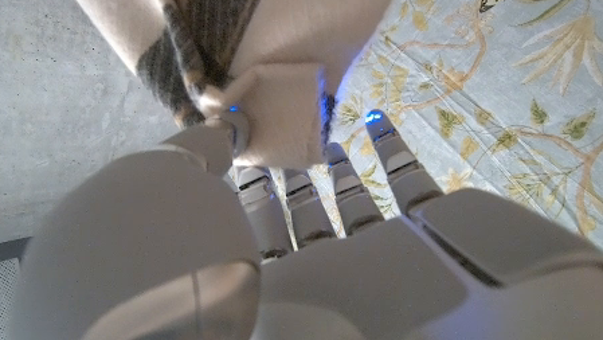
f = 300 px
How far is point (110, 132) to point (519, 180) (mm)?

around 1293 millimeters

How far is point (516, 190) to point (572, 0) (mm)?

around 263 millimeters

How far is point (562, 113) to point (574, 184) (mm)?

around 99 millimeters

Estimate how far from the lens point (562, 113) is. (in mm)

around 467 millimeters

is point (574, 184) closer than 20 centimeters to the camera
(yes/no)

no

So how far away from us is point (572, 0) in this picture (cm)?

around 45.2 centimeters

